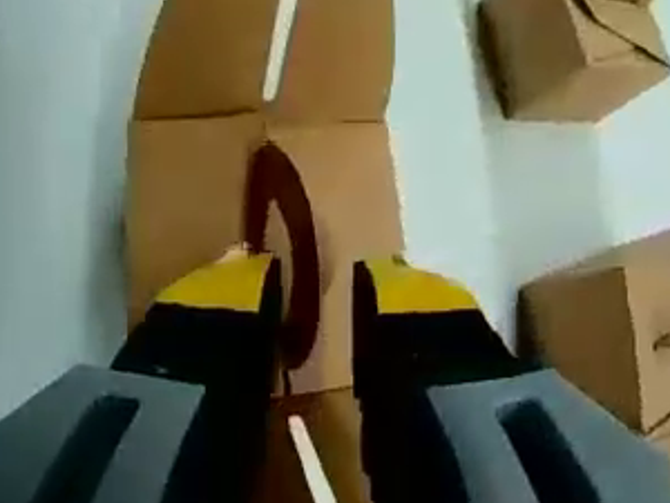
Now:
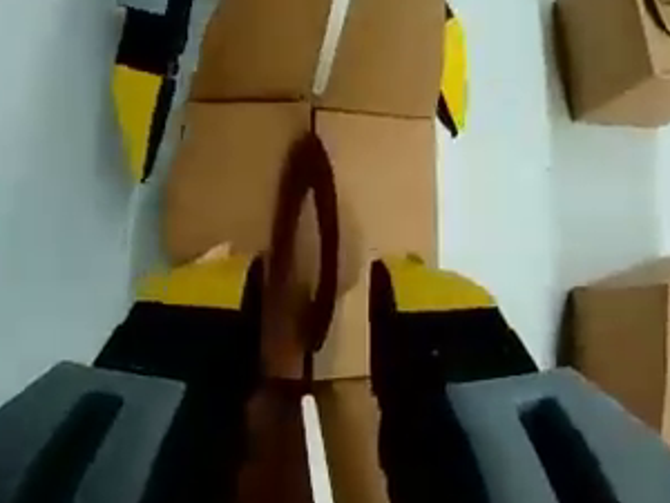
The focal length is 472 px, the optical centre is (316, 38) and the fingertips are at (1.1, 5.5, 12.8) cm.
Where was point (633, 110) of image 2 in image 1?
[568, 103]
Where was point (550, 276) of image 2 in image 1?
[499, 273]
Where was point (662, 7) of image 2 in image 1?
out of view
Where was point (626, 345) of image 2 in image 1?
[588, 334]
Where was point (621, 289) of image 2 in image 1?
[576, 279]
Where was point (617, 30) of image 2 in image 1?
[545, 23]
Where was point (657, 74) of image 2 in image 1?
[590, 63]
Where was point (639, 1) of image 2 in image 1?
out of view
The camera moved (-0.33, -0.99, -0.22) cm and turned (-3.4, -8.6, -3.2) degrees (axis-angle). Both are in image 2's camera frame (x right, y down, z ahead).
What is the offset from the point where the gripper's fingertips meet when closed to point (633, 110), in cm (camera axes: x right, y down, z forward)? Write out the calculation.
Match in image 1: (568, 103)
Lens distortion: too large to triangulate
Estimated depth ≈ 25.1 cm
Right of the camera ≈ 20.3 cm
Down from the camera ≈ 4.7 cm
Offset = (right, down, depth) - fingertips = (20.3, 4.7, 25.1) - (1.1, 5.5, 12.8) = (19.2, -0.8, 12.3) cm
Would the fingertips close on that exact spot? no
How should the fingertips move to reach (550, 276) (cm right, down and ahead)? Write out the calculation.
Match in image 1: (499, 273)
Lens distortion: too large to triangulate
Estimated depth ≈ 23.1 cm
Right of the camera ≈ 14.0 cm
Down from the camera ≈ 14.2 cm
Offset = (right, down, depth) - fingertips = (14.0, 14.2, 23.1) - (1.1, 5.5, 12.8) = (12.9, 8.7, 10.3) cm
Would the fingertips close on that exact spot? no
